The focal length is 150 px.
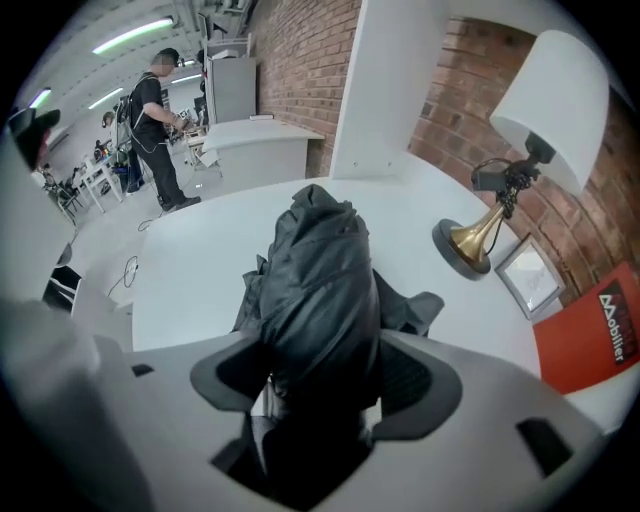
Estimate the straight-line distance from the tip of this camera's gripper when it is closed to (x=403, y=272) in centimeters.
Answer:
14.2

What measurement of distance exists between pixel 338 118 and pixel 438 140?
493 millimetres

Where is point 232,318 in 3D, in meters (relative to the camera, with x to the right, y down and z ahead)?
(-0.085, 0.060, 0.124)

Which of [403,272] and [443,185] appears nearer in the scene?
[403,272]

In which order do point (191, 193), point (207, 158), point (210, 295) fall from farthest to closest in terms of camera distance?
point (191, 193)
point (207, 158)
point (210, 295)

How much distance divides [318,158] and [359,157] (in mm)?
659

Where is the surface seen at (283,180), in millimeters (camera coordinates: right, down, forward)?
(-231, -434, 814)

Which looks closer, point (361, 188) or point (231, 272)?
point (231, 272)

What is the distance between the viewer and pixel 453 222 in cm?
24.9

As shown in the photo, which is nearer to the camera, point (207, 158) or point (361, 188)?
point (361, 188)

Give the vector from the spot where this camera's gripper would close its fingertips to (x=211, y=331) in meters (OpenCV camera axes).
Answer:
(-0.096, 0.018, 0.006)

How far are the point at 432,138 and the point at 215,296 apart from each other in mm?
599

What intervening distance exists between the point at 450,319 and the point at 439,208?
0.285m

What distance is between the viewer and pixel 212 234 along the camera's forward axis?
0.178 m

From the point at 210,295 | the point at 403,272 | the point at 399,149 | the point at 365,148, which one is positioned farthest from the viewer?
the point at 399,149

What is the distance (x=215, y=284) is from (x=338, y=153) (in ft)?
1.003

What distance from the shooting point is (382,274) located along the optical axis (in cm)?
18.0

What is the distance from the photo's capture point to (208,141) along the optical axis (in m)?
0.567

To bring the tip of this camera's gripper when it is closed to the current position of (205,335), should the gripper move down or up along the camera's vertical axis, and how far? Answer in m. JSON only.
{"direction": "down", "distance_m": 0.021}

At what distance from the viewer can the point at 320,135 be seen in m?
0.717

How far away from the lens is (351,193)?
0.940ft

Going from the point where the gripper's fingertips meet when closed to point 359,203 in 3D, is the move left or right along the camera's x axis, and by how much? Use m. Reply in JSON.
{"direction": "right", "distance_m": 0.074}

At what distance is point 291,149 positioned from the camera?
69.1cm

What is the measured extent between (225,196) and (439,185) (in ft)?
1.571

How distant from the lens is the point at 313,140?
799 millimetres

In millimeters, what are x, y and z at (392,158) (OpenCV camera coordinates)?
(187, -260, 346)

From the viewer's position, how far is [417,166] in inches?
13.13
